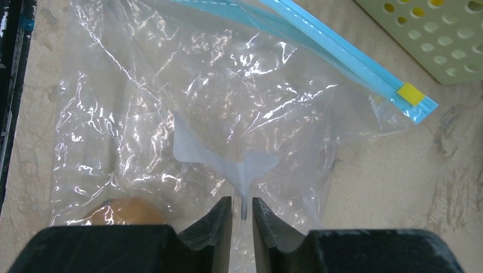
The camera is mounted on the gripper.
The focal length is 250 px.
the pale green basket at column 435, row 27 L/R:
Right.
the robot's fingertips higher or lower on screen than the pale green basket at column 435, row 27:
Lower.
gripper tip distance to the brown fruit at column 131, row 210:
8.6 centimetres.
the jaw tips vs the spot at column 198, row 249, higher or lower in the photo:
Higher.
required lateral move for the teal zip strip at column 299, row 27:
Right.
